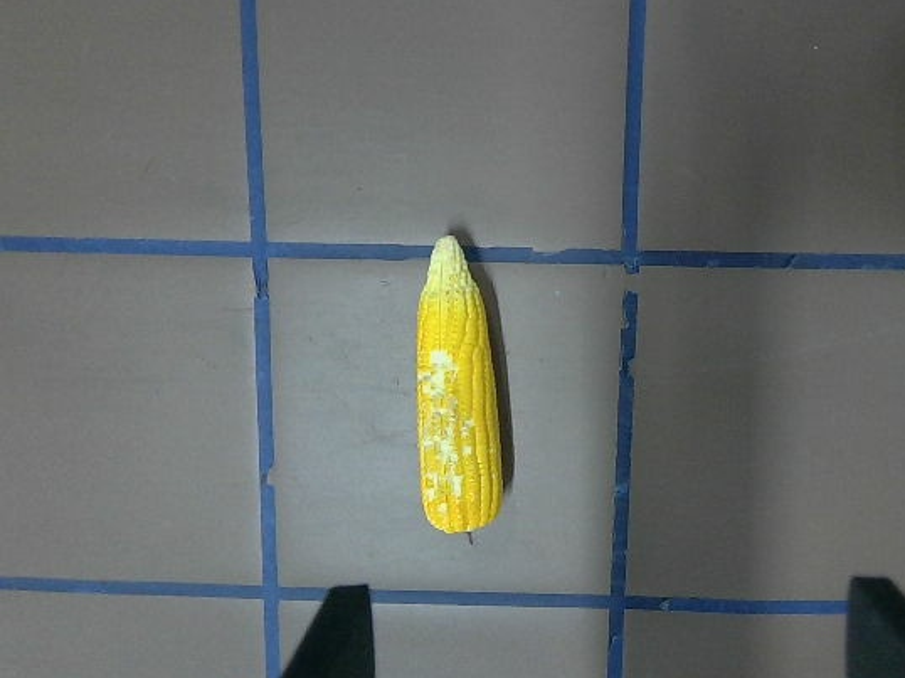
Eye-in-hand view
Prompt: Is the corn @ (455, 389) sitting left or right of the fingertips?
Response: left

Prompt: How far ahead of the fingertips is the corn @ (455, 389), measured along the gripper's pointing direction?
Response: about 31.0 cm

